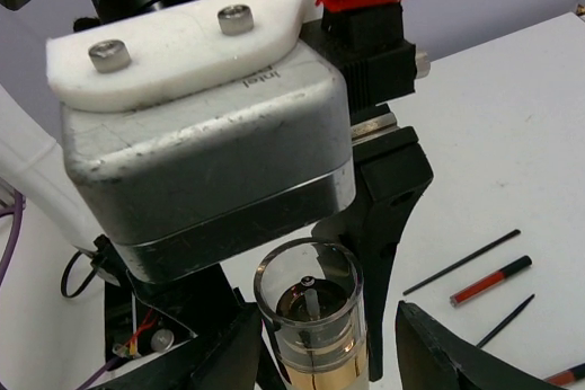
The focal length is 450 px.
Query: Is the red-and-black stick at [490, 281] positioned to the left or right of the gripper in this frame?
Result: right
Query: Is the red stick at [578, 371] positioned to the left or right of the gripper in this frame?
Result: right
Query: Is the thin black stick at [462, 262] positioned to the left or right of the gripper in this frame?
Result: right
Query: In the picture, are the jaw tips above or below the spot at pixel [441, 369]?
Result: above
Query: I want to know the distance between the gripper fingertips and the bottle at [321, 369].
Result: approx. 0.8 inches
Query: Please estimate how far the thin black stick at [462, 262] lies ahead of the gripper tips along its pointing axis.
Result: approx. 9.9 inches
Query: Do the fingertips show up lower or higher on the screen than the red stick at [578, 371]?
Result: higher
